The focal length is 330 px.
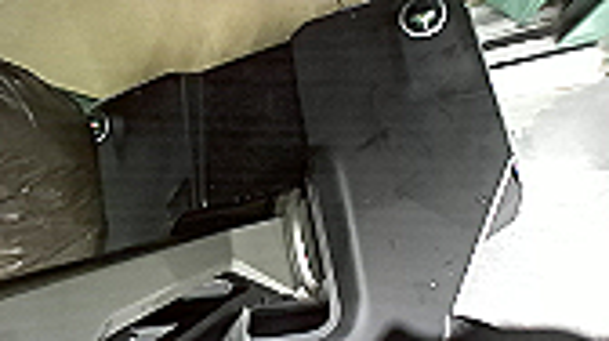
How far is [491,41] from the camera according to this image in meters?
0.631

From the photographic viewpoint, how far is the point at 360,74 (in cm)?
44.5

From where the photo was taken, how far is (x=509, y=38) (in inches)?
24.46

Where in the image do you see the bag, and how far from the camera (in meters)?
[45,172], 0.336 meters

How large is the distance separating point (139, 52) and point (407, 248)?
2.969ft

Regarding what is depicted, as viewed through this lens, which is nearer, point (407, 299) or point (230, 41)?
point (407, 299)

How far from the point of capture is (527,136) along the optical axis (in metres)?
0.616

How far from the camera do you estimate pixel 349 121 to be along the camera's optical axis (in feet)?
1.445

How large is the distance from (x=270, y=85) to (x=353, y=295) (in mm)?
315

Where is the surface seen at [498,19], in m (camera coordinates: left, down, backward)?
(-0.373, -0.290, -0.629)

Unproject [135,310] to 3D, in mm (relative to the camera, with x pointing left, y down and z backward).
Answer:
(93, 77, -181)

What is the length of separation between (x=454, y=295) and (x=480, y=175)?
0.143 meters

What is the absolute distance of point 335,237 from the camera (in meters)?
0.421

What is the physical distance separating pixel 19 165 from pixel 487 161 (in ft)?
1.625

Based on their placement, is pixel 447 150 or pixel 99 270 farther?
pixel 447 150

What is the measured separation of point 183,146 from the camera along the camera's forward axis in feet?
1.746

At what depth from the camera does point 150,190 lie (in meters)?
0.536

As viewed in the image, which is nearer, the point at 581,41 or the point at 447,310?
the point at 447,310
